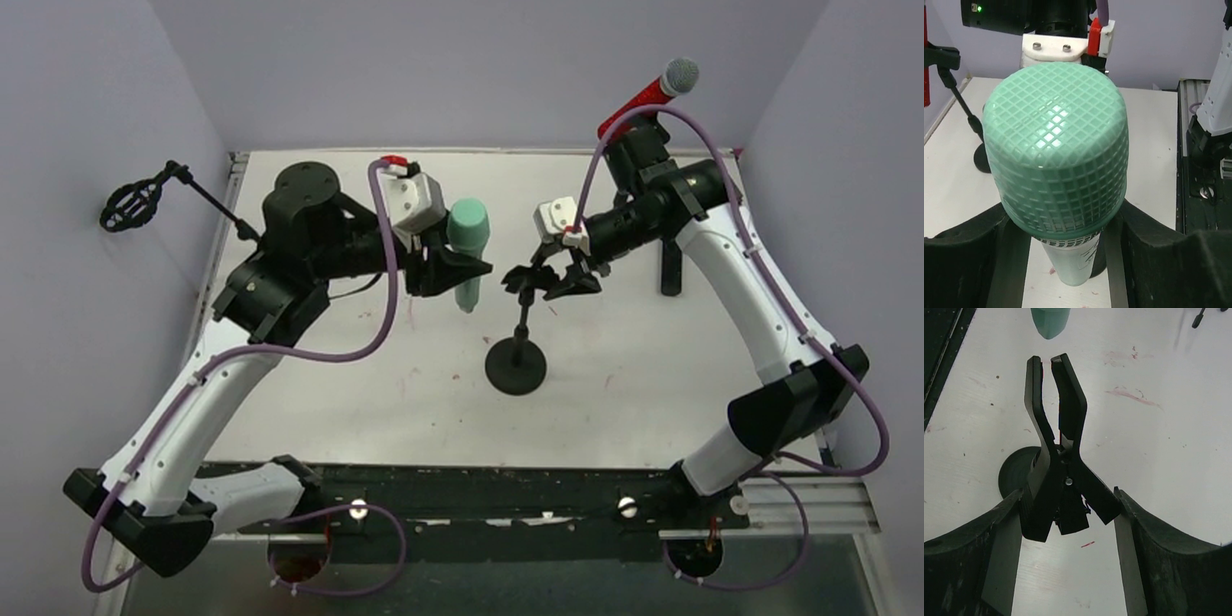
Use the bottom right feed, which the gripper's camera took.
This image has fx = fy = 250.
Query: Which lies at a shorter distance from the camera: the point at [1167, 471] or the black spring clip at [1059, 455]?
Result: The black spring clip at [1059, 455]
Query: Range to the point at [959, 461] (centimeters)?
Result: 38.8cm
Query: Checking: how far is the point at [1133, 397] from my camera right now (centimeters)?
Result: 46.1cm
Query: Could you estimate how far the point at [1173, 544] is from the camera (centimeters)?
Result: 7.1cm
Query: what is distance of the point at [1055, 598] to the camera
(Unit: centimeters)
Result: 39.7cm
Query: Give me the depth of the point at [931, 376]. (Unit: centimeters)
Result: 39.4cm
Query: depth of the point at [1009, 385]
(Unit: centimeters)
Result: 41.6cm
